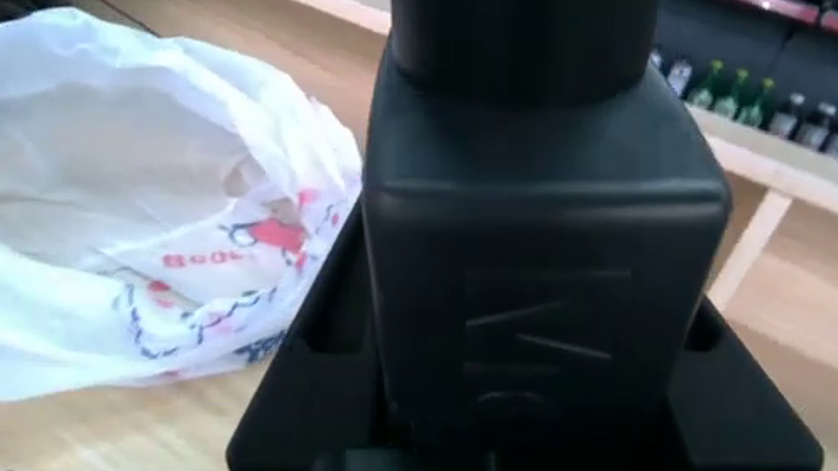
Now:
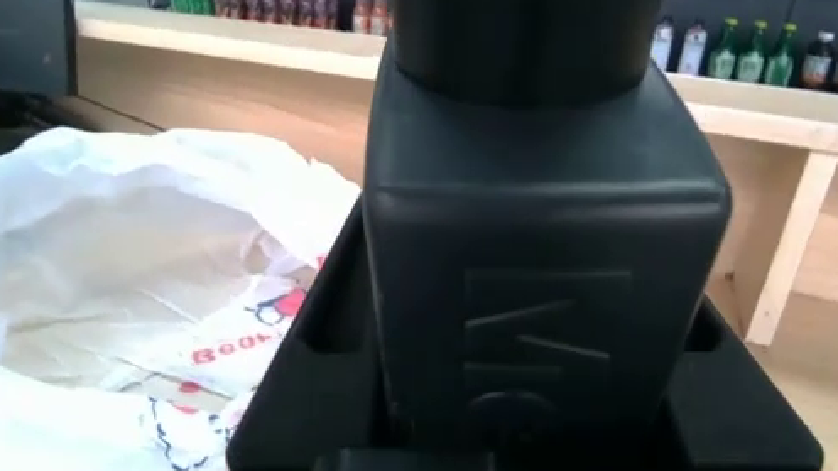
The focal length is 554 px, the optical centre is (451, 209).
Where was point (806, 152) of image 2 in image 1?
[764, 190]
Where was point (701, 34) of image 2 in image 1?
[687, 69]
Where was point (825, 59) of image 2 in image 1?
[792, 119]
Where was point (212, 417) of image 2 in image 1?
[185, 314]
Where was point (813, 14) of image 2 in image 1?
[790, 75]
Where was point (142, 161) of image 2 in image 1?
[147, 60]
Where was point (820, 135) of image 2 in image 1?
[779, 176]
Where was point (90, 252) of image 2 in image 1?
[73, 139]
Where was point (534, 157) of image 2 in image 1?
on the gripper
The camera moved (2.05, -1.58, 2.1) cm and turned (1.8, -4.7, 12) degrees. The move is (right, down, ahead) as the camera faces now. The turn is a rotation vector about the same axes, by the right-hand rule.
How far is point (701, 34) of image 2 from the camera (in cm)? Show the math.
Same point in image 1: (687, 69)
Lens distortion: small
Without the rotation = (687, 69) rotated by (-1.8, 4.7, -12) degrees = (706, 31)
Parallax in x = 706 - 701 = 5 px, too small to triangulate
Estimated depth: about 169.0 cm
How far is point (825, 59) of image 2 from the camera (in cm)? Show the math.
Same point in image 1: (792, 119)
Lens distortion: small
Without the rotation = (792, 119) rotated by (-1.8, 4.7, -12) degrees = (829, 55)
Parallax in x = 829 - 825 = 4 px, too small to triangulate
Estimated depth: about 156.4 cm
